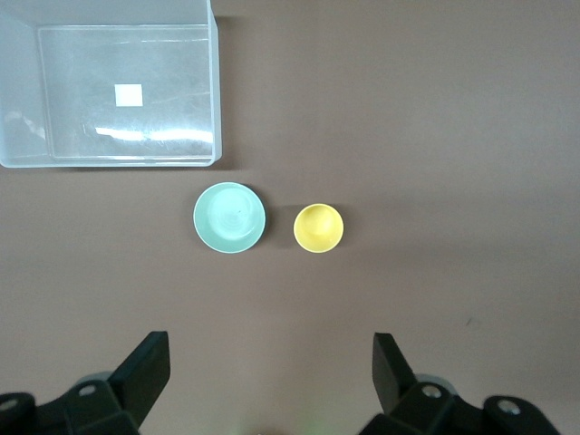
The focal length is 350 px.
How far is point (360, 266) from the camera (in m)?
0.640
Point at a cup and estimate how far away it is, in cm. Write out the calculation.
Position in the image: (318, 227)
Opposite edges: (319, 203), (319, 253)
Size in the image = 253 - 203 = 50 px
Real size ≈ 8.4 cm
Distance = focal length · real size / size in the image = 350 · 8.4 / 50 = 58.8 cm
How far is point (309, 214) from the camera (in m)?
0.603
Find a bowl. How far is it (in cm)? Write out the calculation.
Position in the image: (230, 217)
Opposite edges: (193, 217), (265, 217)
Size in the image = 265 - 193 = 72 px
Real size ≈ 12.4 cm
Distance = focal length · real size / size in the image = 350 · 12.4 / 72 = 60.3 cm
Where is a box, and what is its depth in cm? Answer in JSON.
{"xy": [18, 91], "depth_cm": 55.2}
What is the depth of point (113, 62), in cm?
58.4
